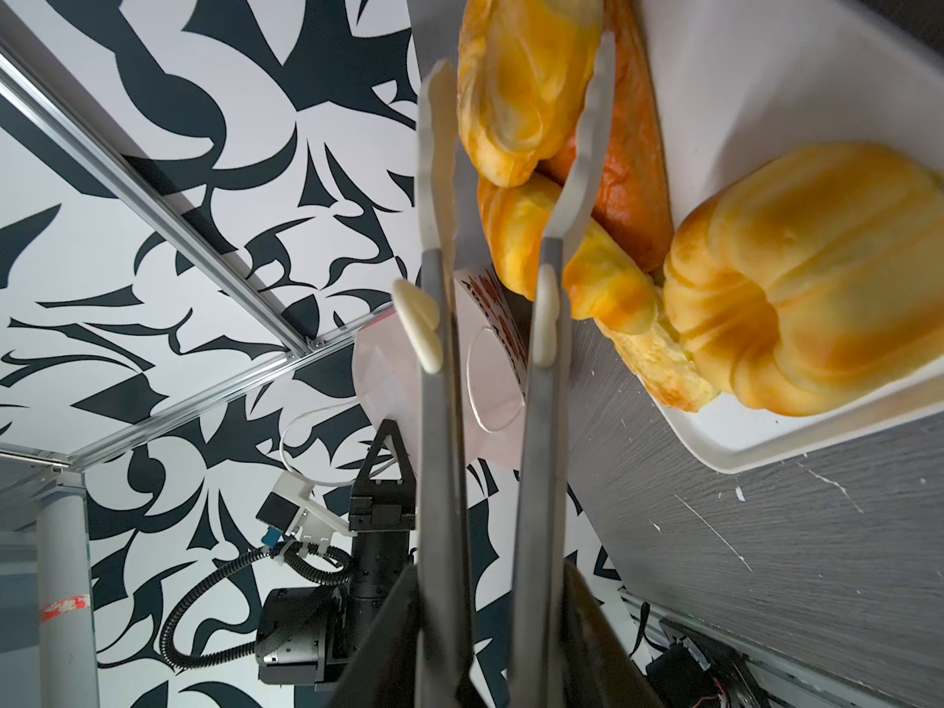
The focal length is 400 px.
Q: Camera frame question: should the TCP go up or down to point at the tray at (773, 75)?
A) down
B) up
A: B) up
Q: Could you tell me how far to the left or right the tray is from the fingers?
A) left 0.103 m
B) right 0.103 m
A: B) right 0.103 m
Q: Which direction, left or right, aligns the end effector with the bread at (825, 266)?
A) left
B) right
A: B) right
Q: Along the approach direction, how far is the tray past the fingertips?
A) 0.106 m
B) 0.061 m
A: A) 0.106 m
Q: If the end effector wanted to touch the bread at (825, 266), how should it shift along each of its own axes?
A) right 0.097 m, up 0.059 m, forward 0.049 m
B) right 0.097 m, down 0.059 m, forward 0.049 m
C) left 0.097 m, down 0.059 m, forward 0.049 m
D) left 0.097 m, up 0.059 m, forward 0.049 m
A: A) right 0.097 m, up 0.059 m, forward 0.049 m
